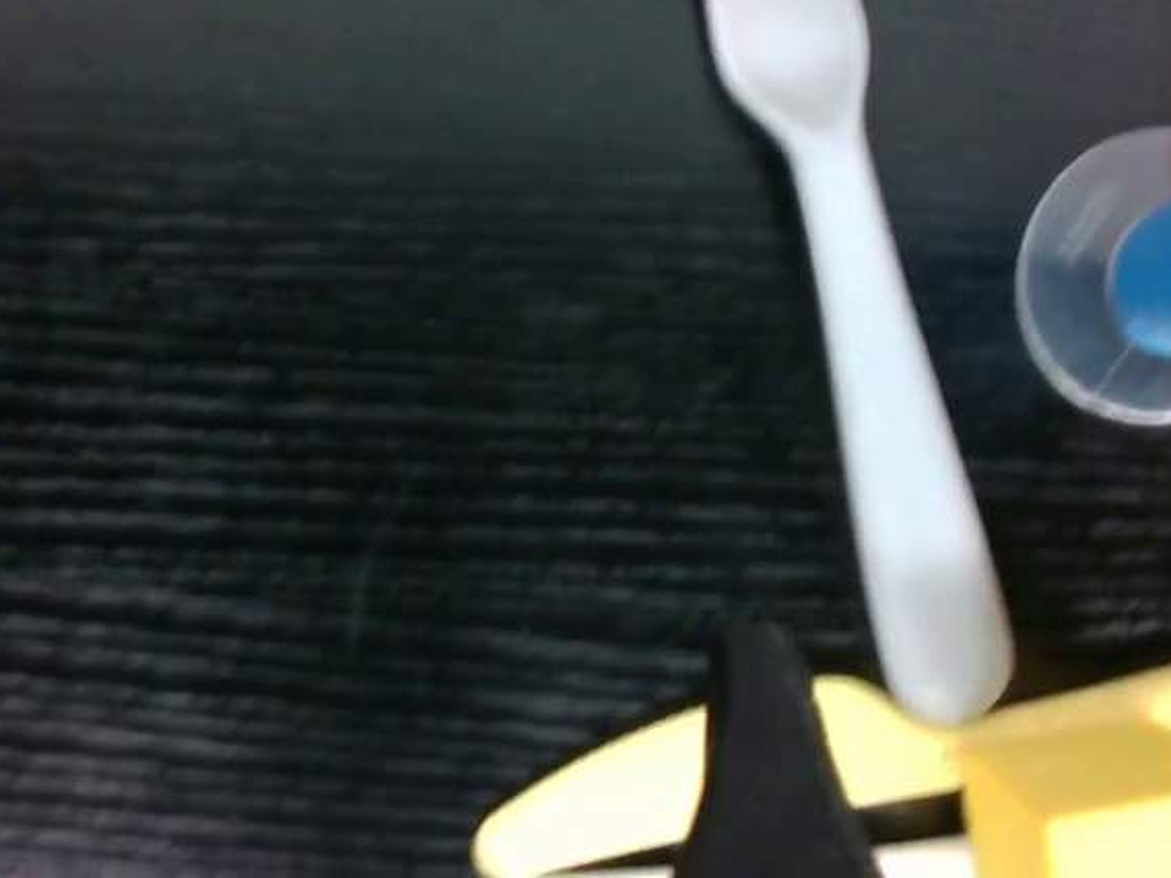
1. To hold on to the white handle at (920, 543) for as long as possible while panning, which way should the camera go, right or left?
right
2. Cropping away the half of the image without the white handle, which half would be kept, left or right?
right
